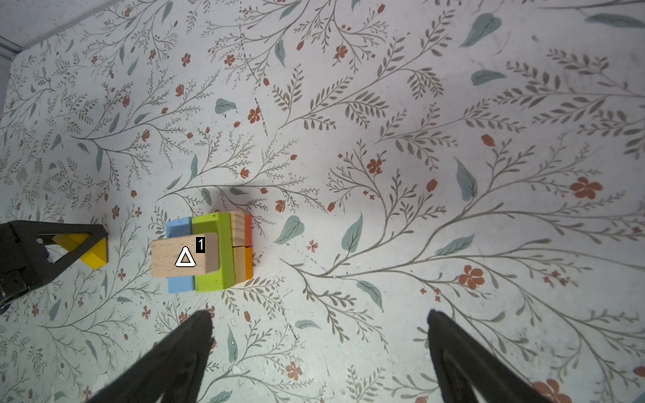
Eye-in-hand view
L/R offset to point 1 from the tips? About 106 mm to the left.
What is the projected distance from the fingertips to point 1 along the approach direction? Around 80 mm forward.
